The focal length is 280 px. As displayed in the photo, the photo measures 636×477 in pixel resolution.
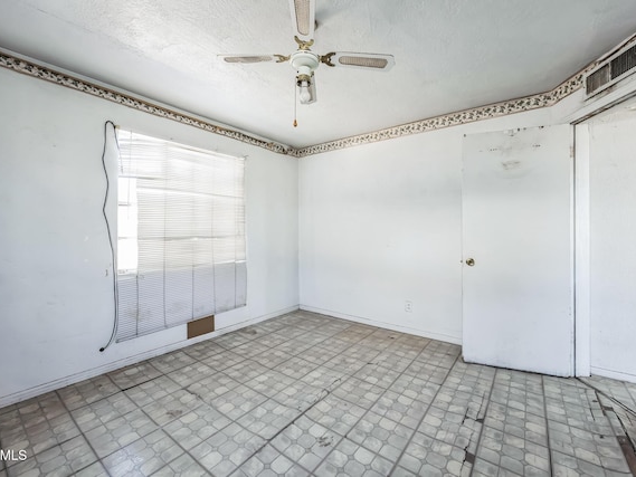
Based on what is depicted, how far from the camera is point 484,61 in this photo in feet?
7.53

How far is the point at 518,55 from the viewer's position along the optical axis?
2211mm

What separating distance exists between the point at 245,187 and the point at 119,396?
2.60 m

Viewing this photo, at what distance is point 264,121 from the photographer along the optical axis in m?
3.43

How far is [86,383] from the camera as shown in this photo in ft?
7.73

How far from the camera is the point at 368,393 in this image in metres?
2.32

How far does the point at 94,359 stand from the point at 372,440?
8.06 ft

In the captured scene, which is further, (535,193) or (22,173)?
(535,193)

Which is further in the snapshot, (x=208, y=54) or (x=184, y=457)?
(x=208, y=54)

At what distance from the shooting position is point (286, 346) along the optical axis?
3218 mm

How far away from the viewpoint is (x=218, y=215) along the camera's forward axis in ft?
11.4

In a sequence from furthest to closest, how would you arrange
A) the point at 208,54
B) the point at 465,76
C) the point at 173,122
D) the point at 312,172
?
the point at 312,172, the point at 173,122, the point at 465,76, the point at 208,54

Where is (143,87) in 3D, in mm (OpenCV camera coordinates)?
(-1651, -1420, 2603)

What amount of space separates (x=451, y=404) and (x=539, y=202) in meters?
1.90

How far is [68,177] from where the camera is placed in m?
2.32

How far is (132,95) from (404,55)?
99.1 inches

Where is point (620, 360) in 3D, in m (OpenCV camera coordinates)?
(2.57, 1.04, 2.53)

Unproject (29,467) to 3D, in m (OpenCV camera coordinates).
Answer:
(-1.63, 1.30, 1.53)

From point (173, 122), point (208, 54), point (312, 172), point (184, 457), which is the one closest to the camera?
point (184, 457)

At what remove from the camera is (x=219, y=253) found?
3477mm

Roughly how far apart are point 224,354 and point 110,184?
6.63 ft

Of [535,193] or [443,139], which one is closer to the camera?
[535,193]

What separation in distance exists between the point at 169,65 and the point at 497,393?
372cm
